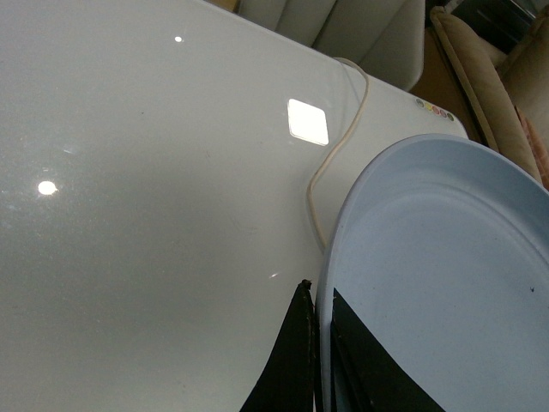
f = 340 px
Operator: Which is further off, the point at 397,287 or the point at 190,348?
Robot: The point at 190,348
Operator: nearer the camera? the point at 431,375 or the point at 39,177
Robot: The point at 431,375
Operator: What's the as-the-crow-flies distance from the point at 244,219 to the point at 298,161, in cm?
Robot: 14.0 cm
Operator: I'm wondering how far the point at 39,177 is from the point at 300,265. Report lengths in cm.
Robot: 29.2 cm
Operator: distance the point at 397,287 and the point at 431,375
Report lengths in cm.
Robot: 3.3 cm
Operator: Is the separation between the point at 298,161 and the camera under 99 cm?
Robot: Yes
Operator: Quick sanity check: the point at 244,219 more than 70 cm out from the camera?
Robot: No
